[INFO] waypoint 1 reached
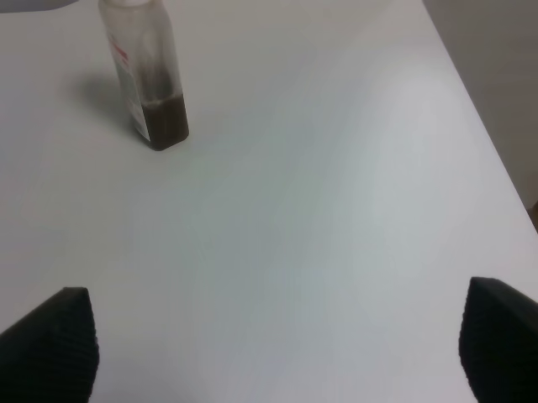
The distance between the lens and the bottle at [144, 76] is four hundred one millimetres.
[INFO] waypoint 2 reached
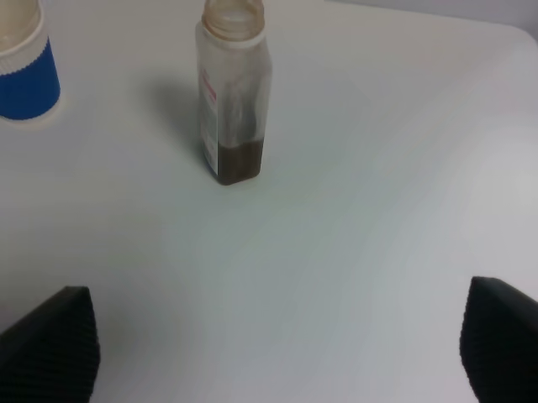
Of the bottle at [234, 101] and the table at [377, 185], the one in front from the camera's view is the bottle.
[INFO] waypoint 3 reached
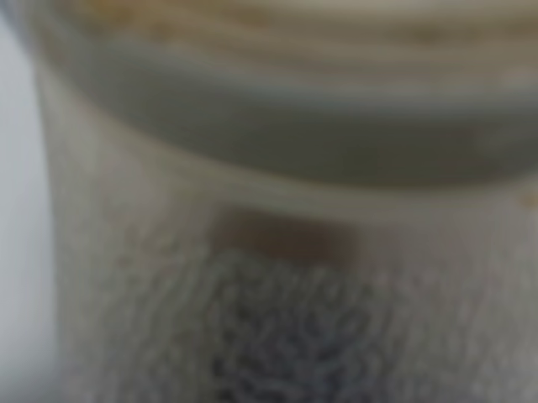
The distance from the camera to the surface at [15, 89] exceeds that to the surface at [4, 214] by twenty-eight millimetres.
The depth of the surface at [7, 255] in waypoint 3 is one hundred sixty-four millimetres.
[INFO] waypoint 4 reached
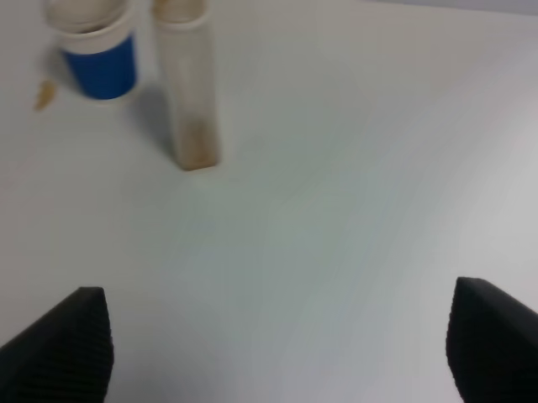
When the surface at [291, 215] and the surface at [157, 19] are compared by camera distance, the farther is the surface at [291, 215].
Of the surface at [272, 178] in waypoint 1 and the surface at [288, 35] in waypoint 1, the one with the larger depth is the surface at [288, 35] in waypoint 1.
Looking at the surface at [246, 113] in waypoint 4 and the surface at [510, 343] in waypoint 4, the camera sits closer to the surface at [510, 343] in waypoint 4.
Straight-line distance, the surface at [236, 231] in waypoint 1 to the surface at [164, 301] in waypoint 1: eighty-one millimetres.
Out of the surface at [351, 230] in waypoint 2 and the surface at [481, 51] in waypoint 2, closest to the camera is the surface at [351, 230] in waypoint 2.
